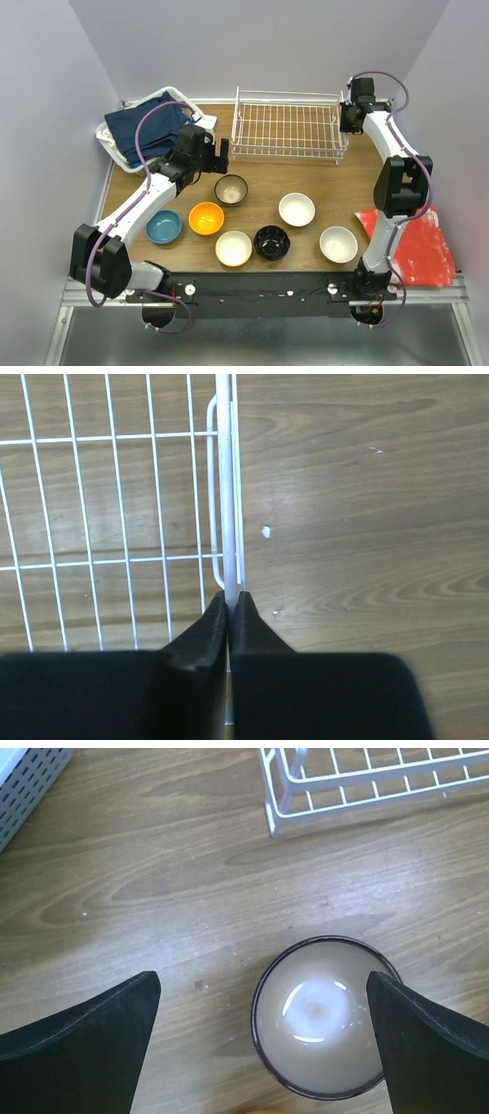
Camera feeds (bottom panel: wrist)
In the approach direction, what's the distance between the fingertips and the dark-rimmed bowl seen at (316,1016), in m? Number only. 0.067
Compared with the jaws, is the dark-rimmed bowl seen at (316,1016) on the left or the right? right
